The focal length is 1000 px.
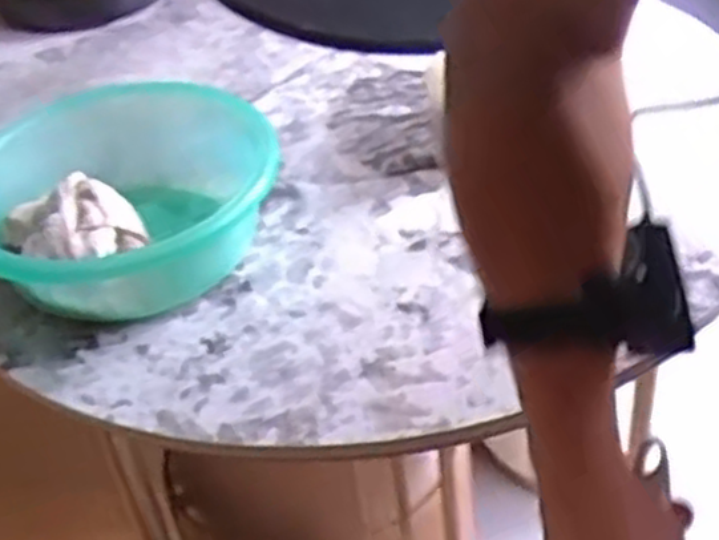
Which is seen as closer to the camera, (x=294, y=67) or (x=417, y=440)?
(x=417, y=440)

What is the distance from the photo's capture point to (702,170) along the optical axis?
759 millimetres

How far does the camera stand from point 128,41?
3.145 feet

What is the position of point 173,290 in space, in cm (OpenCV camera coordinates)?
(-12.2, 1.4, 65.7)

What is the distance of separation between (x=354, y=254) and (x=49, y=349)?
21.2 centimetres

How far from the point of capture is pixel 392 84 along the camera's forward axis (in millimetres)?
872

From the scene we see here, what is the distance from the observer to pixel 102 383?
62.5 centimetres

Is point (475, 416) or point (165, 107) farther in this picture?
point (165, 107)

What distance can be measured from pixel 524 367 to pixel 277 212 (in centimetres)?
33.3

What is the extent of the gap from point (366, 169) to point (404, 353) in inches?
8.01

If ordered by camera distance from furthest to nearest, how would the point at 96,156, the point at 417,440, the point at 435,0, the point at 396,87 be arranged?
the point at 435,0, the point at 396,87, the point at 96,156, the point at 417,440

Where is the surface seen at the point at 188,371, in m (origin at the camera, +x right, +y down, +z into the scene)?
(-0.108, 0.064, 0.629)

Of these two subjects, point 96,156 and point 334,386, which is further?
point 96,156

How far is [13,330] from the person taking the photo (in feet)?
2.199

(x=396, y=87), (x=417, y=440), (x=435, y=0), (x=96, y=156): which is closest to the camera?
(x=417, y=440)

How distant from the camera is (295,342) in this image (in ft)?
2.095

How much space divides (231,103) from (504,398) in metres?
0.317

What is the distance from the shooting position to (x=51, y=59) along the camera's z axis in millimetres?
951

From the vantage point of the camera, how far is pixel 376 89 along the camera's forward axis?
865 mm

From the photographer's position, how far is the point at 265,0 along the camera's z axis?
3.868 feet

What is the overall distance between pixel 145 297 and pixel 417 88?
33.0 cm

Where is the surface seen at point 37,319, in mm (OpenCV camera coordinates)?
(-213, 33, 666)

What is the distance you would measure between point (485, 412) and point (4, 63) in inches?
23.96
